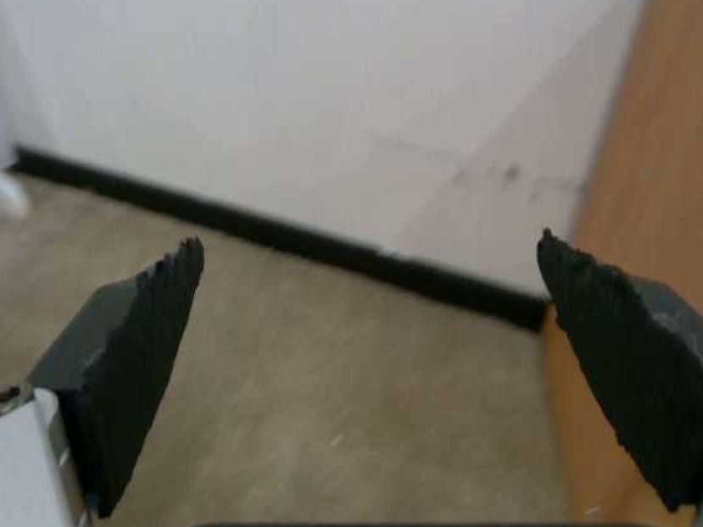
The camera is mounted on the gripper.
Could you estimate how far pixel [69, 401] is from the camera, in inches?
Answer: 2.7 in
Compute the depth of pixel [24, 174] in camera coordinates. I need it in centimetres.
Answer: 88.4 cm
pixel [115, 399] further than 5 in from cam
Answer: no
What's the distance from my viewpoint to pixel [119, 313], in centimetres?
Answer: 8.4 cm
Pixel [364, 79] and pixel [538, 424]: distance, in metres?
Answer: 0.472 m
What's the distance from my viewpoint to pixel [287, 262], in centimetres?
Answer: 79.2 cm
